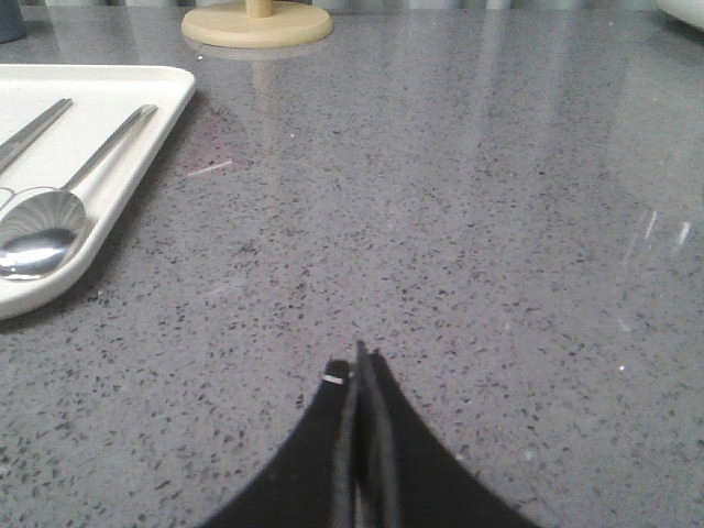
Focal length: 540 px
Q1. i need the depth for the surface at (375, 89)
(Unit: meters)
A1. 0.41 m

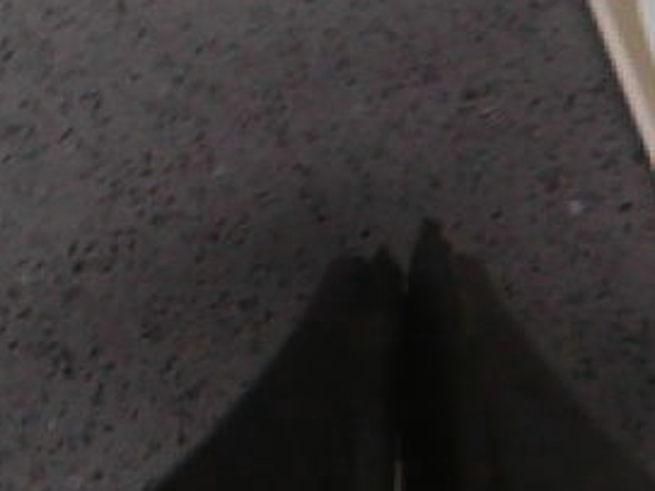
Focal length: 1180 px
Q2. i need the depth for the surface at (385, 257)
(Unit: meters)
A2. 0.12 m

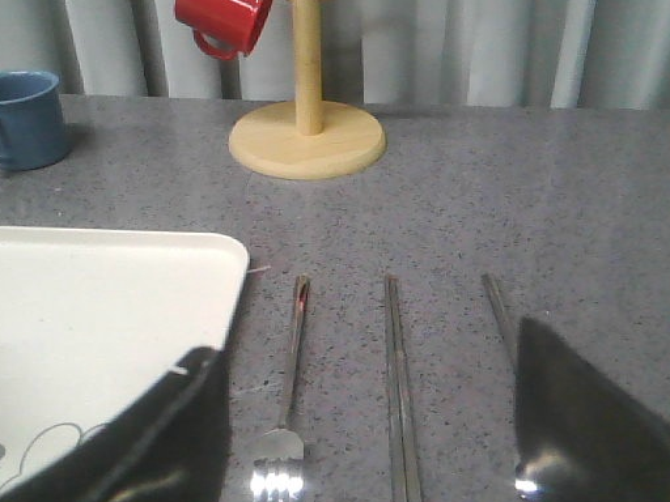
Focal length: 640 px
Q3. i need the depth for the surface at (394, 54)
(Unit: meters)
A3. 0.66 m

